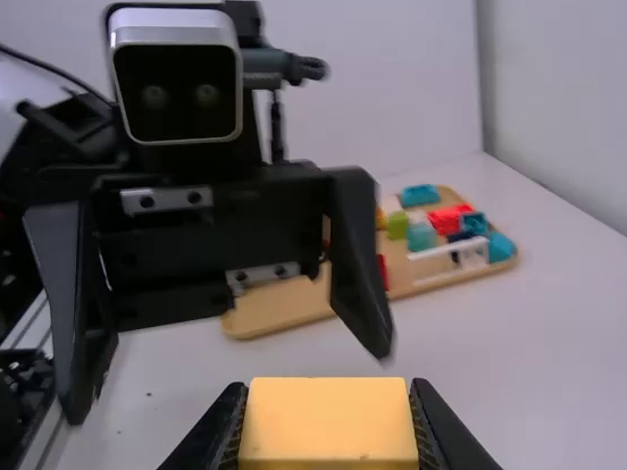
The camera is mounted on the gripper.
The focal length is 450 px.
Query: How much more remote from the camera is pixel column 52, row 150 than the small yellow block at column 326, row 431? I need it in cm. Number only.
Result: 16
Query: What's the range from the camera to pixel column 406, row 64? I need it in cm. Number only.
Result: 77
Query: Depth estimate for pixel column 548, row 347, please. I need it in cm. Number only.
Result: 41
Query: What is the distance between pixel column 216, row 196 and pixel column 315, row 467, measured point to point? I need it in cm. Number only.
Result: 13
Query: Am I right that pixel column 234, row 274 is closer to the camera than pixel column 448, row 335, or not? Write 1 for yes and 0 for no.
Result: 1
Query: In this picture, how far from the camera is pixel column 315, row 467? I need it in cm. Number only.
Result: 8
